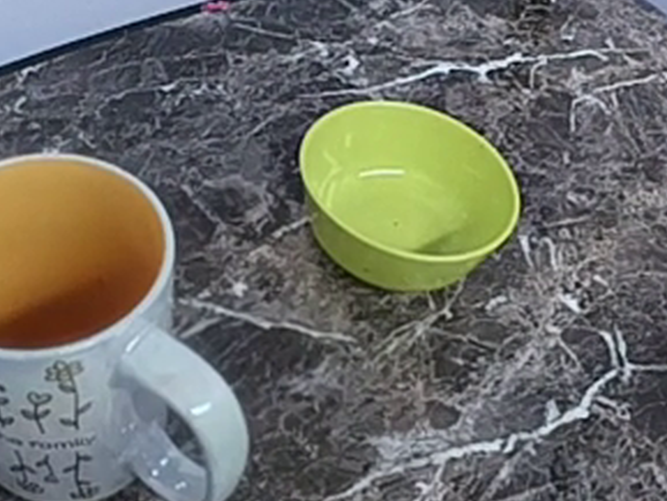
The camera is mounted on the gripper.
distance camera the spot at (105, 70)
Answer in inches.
19.3in
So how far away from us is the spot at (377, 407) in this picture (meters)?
0.362m
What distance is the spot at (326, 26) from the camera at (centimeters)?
56.7cm
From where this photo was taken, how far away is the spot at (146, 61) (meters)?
0.503m
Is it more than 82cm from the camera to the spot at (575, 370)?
no
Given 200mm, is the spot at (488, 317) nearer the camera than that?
no
